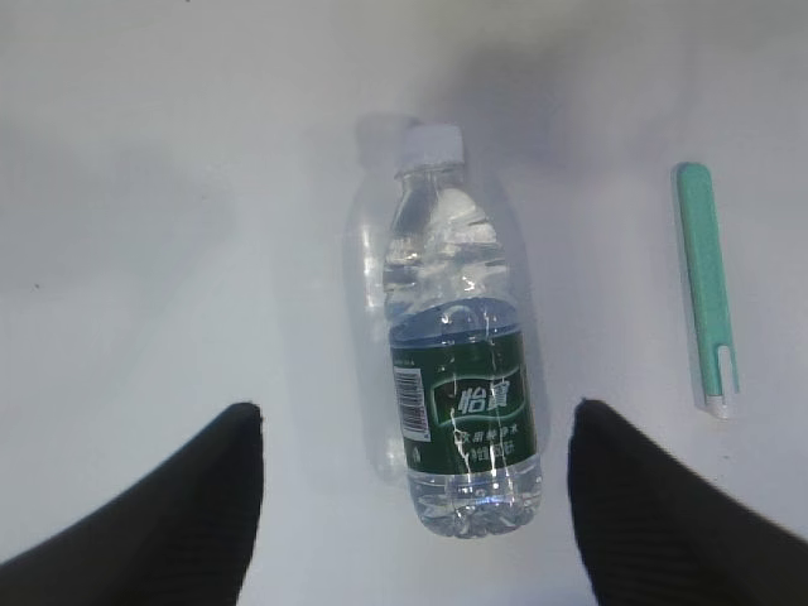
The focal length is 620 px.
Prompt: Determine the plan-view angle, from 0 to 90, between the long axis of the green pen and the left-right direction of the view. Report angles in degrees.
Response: 83°

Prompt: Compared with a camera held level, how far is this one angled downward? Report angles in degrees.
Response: 86°

